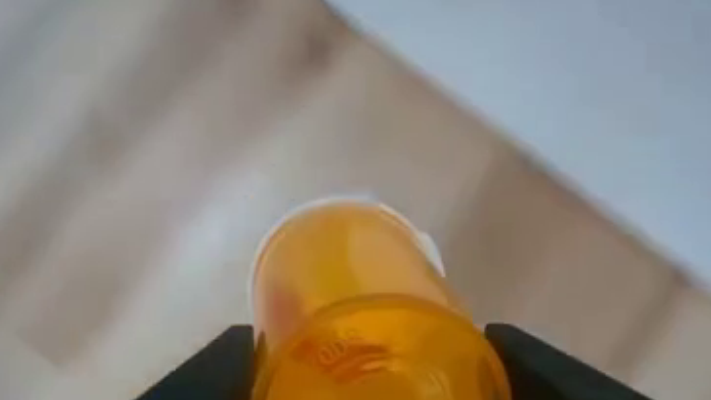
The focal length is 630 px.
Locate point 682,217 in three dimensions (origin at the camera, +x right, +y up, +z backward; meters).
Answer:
(0.147, -0.008, -0.292)

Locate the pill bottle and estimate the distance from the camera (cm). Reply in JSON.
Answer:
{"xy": [376, 365], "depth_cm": 9.0}

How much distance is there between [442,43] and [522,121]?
51 millimetres

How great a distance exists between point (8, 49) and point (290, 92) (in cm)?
13.5

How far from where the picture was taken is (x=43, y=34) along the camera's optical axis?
298 millimetres

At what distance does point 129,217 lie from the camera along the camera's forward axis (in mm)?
284

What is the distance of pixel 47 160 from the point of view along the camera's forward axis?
0.286m

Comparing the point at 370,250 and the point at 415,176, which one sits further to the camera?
the point at 415,176

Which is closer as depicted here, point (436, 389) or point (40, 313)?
point (436, 389)

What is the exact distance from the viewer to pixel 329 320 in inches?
3.49

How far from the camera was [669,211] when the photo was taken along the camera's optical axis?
0.292 meters

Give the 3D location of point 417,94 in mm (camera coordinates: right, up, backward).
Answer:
(28, 49, -303)

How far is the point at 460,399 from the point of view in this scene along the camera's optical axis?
0.300ft

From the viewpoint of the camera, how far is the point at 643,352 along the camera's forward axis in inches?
11.19

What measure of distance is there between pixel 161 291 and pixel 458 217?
13.8cm

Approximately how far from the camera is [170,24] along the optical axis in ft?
0.997

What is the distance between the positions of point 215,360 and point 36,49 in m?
0.264
